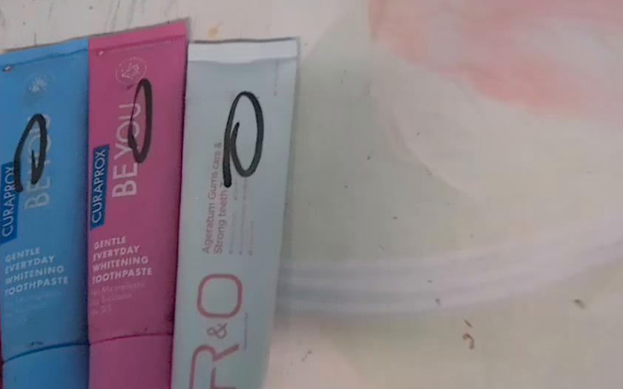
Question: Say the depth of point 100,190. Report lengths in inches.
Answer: 7.5in

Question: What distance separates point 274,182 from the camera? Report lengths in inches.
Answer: 7.6in

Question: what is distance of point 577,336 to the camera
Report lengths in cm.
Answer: 18.8cm

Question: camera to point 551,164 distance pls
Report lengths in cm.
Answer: 19.9cm

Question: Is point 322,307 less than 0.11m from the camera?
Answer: No

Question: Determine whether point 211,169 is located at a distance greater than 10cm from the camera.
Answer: Yes

